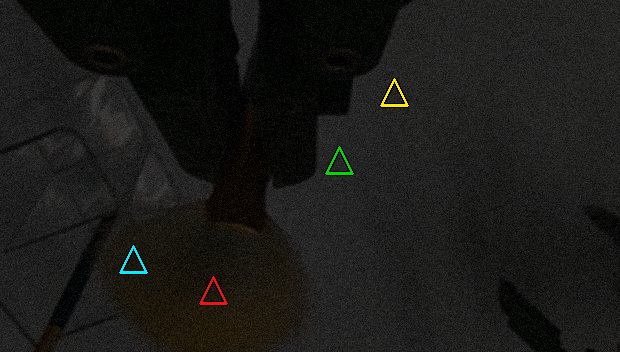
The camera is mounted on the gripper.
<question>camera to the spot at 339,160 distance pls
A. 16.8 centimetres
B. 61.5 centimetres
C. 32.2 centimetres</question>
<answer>C</answer>
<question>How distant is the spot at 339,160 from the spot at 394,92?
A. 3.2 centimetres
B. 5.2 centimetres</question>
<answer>B</answer>
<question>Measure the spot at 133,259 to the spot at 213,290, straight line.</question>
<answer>1.4 centimetres</answer>
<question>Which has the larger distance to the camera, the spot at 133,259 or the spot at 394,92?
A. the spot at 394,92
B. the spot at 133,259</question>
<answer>A</answer>
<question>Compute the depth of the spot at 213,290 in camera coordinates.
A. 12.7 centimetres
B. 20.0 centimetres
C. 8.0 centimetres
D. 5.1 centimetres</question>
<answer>C</answer>
